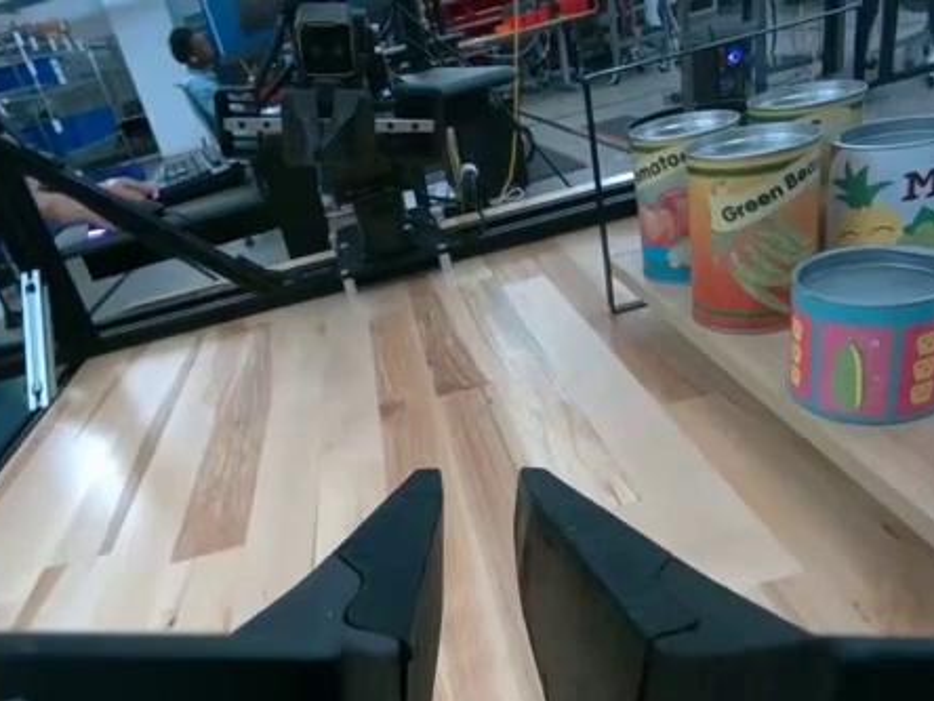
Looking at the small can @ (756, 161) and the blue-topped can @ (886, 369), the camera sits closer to the blue-topped can.
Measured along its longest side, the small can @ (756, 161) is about 10.9 centimetres.
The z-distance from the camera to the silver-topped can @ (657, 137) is 42.7 centimetres.
